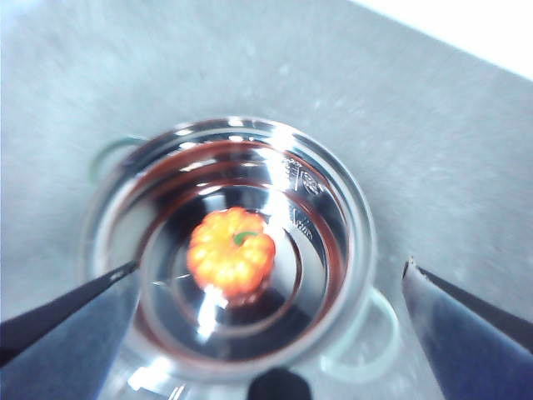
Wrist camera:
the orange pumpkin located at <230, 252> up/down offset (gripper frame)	down: 89 mm
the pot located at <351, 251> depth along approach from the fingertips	154 mm
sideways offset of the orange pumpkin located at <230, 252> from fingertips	left: 37 mm
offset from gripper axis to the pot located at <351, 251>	right: 64 mm; down: 78 mm
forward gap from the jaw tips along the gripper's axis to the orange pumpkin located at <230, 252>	171 mm
